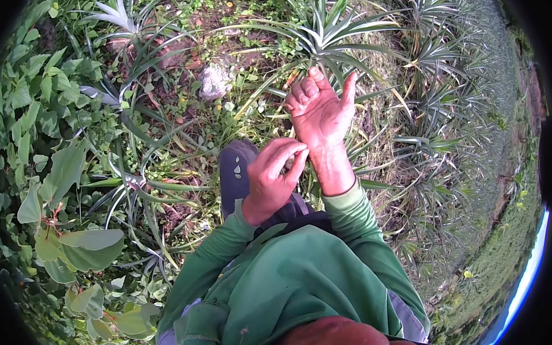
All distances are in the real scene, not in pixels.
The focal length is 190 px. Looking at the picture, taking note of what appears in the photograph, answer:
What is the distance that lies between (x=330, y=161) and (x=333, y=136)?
0.146 feet

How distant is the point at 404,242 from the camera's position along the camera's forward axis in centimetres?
167.6

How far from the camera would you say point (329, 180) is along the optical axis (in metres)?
0.319

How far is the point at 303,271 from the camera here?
219 mm

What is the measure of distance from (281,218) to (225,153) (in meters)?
0.319

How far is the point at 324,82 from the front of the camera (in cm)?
28.8

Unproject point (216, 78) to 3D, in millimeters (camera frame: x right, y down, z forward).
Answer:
(-310, -491, 864)

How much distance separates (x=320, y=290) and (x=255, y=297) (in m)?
0.082

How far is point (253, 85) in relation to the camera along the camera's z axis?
997 mm

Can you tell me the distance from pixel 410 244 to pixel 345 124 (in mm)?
2365

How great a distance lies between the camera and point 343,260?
0.220m

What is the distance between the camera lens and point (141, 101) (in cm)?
84.4

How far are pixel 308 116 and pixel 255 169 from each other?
4.94 inches

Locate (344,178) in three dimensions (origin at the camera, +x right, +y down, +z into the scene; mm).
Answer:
(119, 11, 312)

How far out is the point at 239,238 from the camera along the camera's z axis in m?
0.349

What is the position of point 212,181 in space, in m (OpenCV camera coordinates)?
(-0.313, 0.048, 0.894)

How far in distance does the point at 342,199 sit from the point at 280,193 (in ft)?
0.392

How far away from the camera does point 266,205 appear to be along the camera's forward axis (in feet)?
1.004
